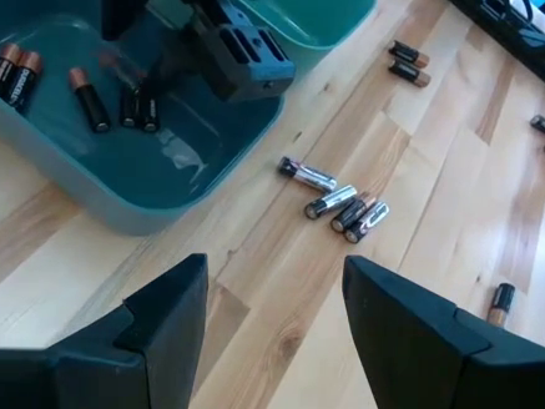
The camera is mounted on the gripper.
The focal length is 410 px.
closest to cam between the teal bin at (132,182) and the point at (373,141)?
teal bin at (132,182)
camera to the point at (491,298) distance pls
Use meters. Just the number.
0.385
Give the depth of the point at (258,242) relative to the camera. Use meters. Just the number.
0.303
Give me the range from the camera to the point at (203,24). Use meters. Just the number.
0.216
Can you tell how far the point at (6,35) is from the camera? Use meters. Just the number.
0.273
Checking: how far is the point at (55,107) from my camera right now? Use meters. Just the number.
0.272
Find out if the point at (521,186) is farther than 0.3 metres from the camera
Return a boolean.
true
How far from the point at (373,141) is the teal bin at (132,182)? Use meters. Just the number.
0.239
